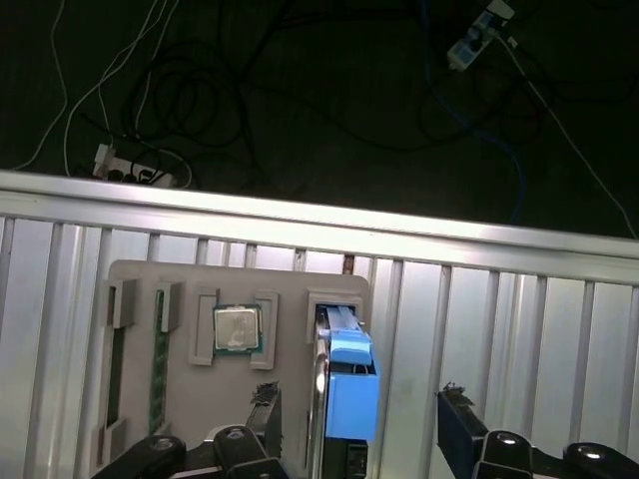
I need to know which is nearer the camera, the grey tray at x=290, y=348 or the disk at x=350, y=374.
the disk
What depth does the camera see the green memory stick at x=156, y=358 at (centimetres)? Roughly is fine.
29 cm
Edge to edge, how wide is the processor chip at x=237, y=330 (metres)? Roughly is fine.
0.04 m
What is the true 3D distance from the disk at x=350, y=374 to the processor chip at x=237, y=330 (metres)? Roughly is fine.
0.16 m
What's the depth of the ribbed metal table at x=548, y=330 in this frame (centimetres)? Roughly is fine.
32 cm
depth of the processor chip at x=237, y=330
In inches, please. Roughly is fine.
12 in
